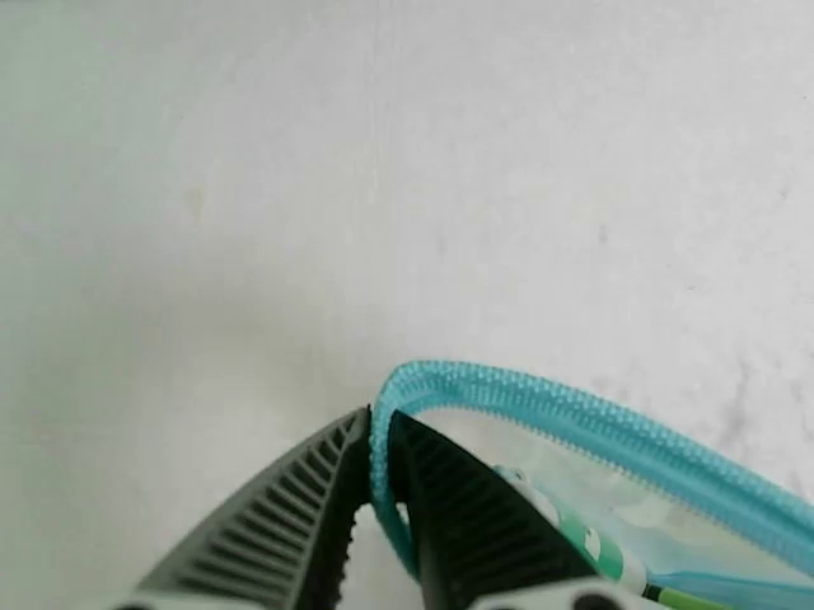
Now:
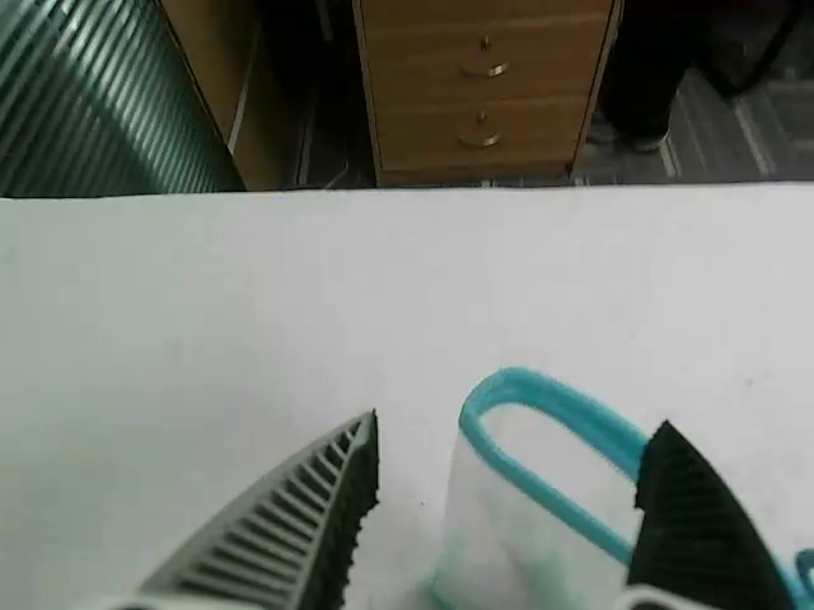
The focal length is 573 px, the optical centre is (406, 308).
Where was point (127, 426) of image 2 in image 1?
[115, 257]
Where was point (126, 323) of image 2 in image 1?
[93, 109]
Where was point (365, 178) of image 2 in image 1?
out of view
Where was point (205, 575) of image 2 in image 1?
on the gripper
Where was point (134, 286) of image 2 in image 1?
[97, 52]
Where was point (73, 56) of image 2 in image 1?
out of view
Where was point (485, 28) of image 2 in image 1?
out of view
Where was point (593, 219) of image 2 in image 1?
out of view
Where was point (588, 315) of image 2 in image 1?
[760, 120]
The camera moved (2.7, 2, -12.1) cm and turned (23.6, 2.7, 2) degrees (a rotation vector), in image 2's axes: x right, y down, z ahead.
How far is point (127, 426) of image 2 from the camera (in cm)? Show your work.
Same point in image 1: (115, 257)
Lens distortion: small
Without the rotation = (115, 257) rotated by (-23.6, -2.7, -2) degrees = (65, 514)
Disparity in y = 514 - 426 = 88 px
Pixels from centre = 514 - 308 = 206 px
Depth = (focal length · move down - pixels from centre · move ahead) / disparity = (573 · 2 - 206 · (-12.1)) / 88 = (1146 - (-2492.6)) / 88 = 3638.6 / 88 = 41.3 cm
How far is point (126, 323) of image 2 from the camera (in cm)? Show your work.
Same point in image 1: (93, 109)
Lens distortion: small
Without the rotation = (93, 109) rotated by (-23.6, -2.7, -2) degrees = (71, 362)
Disparity in x = 71 - 126 = -55 px
Pixels from centre = 71 - 406 = -335 px
Depth = (focal length · move right - pixels from centre · move ahead) / disparity = (573 · 2.7 - (-335) · (-12.1)) / (-55) = (1547.1 - 4053.5) / (-55) = -2506.4 / (-55) = 45.6 cm
